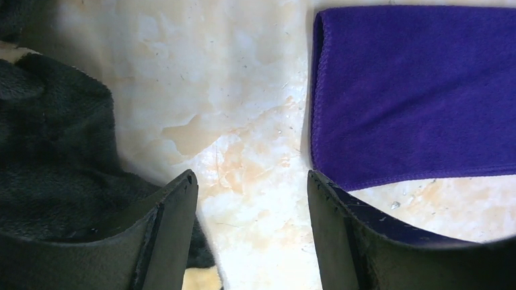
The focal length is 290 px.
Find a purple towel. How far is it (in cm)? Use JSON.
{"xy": [422, 68], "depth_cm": 22.8}
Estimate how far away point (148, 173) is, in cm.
22.2
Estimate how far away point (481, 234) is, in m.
0.31
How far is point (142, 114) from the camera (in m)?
0.21
